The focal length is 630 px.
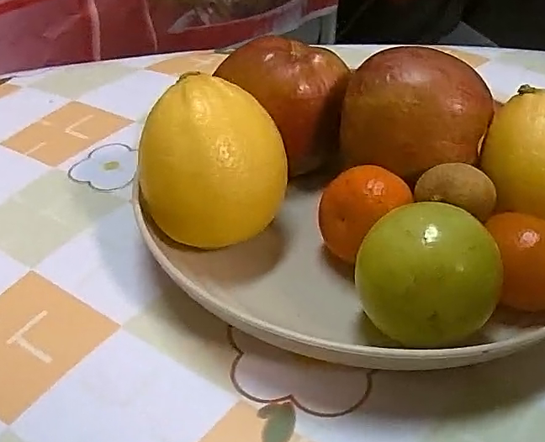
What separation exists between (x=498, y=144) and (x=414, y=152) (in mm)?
34

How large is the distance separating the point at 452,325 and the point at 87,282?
0.142 m

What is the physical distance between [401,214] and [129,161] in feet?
0.539

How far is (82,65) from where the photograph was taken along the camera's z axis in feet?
1.382

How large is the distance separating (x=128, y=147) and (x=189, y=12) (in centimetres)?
78.0

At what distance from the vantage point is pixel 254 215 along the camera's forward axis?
0.230 meters

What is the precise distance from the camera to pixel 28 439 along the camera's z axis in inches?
7.41

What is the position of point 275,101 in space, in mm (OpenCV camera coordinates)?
(0, -50, 257)

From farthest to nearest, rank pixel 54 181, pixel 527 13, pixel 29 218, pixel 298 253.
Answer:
pixel 527 13, pixel 54 181, pixel 29 218, pixel 298 253

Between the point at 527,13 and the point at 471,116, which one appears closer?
the point at 471,116

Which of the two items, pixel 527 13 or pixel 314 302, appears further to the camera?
pixel 527 13

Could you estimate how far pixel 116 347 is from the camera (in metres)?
0.219

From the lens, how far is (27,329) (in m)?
0.227

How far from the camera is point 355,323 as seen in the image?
22.0cm

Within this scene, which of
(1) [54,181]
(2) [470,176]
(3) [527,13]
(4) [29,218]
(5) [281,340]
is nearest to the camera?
(5) [281,340]

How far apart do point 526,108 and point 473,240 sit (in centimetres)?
7.5

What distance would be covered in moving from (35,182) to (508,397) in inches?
9.49

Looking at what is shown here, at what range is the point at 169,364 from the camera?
0.212 metres

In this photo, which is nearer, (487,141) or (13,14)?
(487,141)

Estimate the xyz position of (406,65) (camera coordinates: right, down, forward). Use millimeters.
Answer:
(51, -63, 242)

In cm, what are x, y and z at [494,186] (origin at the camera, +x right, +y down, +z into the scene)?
(8.2, -1.5, 22.6)

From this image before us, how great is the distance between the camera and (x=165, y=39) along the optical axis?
1.019 m

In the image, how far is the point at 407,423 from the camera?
19.2 centimetres
